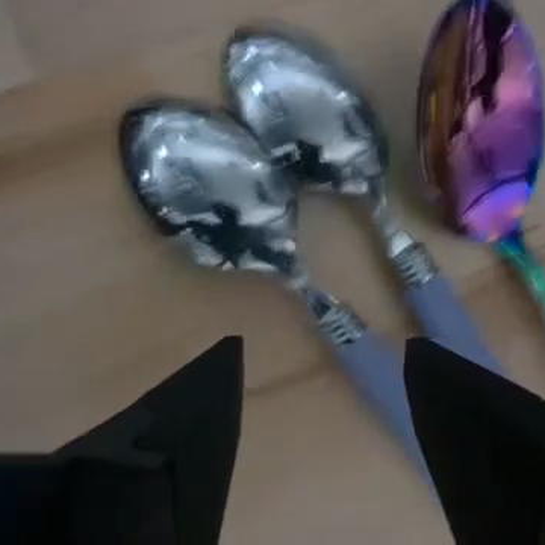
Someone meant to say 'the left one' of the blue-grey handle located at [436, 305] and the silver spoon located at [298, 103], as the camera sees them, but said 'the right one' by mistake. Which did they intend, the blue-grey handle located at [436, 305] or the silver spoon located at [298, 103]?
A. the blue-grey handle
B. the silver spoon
B. the silver spoon
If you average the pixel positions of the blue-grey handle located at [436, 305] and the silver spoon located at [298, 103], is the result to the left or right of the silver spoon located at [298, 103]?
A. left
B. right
B. right
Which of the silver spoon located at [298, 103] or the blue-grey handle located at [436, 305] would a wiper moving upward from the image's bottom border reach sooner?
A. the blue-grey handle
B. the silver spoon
A. the blue-grey handle
